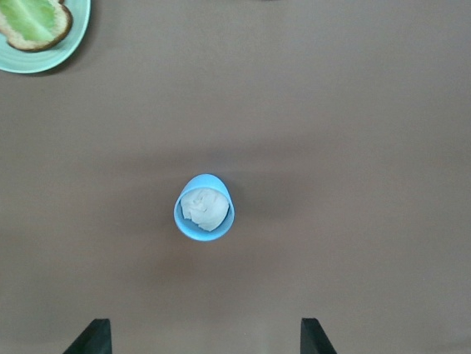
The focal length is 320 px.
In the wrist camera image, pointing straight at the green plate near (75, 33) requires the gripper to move up.
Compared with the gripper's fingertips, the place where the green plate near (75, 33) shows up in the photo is higher.
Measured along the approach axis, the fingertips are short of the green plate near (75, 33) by 284 millimetres.
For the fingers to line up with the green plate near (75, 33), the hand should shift 192 millimetres to the left.
